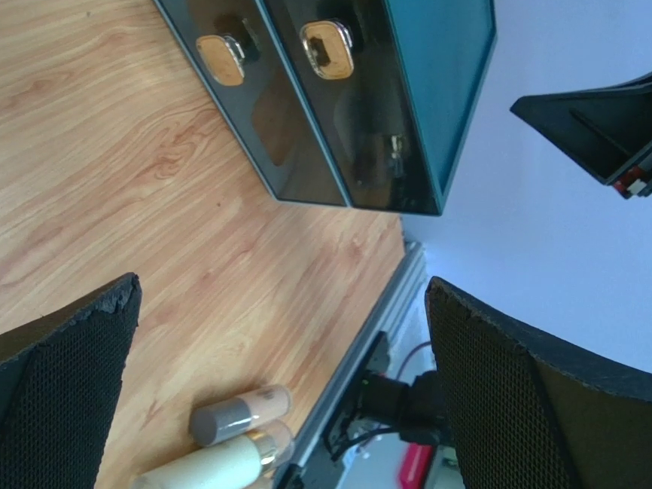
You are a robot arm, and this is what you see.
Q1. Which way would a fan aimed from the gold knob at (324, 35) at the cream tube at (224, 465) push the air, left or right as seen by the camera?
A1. Left

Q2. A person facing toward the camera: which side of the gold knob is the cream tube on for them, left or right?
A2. Right

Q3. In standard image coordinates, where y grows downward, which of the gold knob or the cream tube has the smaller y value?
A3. The gold knob

